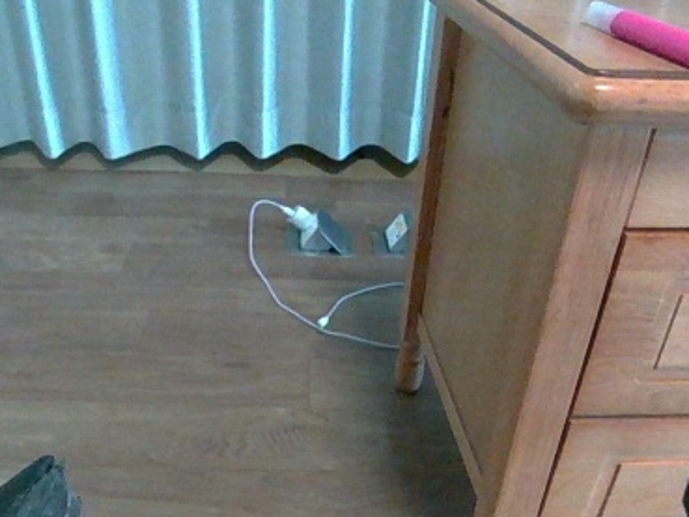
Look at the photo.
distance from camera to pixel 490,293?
I'd say 0.62 metres.
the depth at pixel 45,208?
It's 1.42 metres away.
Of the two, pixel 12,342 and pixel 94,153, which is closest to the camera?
Pixel 12,342 is closer.
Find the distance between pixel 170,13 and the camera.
The depth is 1.48 metres.
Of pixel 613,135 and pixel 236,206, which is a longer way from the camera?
The more distant is pixel 236,206.
